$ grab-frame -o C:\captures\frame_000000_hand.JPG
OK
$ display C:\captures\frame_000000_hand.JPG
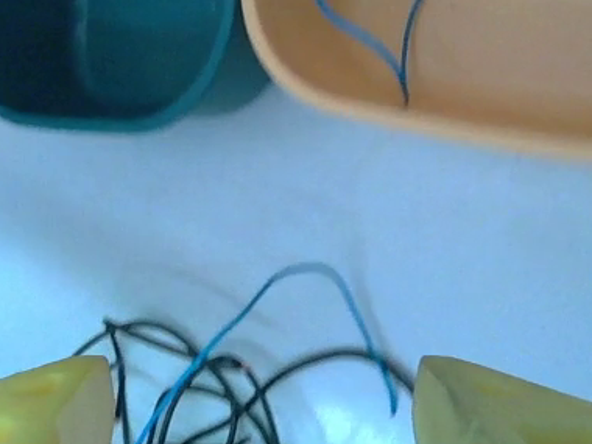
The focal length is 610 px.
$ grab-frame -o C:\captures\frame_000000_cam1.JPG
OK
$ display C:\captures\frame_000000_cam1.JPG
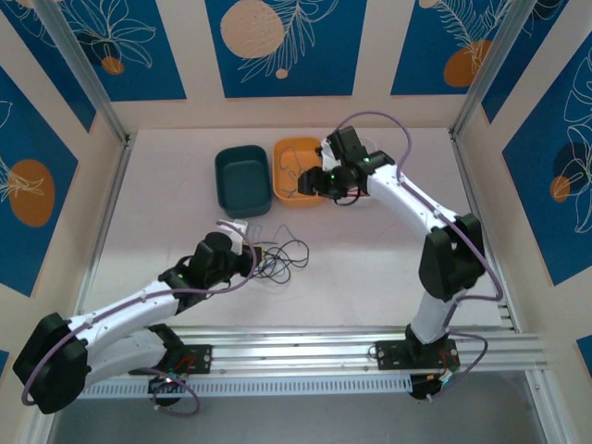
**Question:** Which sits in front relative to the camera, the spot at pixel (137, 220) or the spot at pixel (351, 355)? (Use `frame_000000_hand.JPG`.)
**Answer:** spot at pixel (351, 355)

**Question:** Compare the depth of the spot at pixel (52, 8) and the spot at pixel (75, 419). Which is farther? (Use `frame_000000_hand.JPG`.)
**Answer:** spot at pixel (52, 8)

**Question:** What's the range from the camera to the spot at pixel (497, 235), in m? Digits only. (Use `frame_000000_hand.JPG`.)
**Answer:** 0.238

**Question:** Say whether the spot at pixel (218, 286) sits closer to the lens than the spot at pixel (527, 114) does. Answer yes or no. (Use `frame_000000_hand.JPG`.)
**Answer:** no

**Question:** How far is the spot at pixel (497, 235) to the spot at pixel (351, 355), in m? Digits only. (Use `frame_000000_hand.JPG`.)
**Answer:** 0.082

